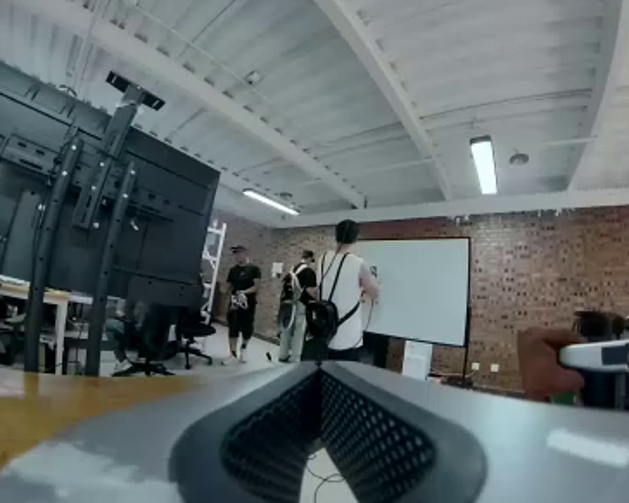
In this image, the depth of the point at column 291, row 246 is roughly 502 centimetres.
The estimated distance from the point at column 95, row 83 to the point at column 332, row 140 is 278 centimetres.
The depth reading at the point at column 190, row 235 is 111 centimetres.
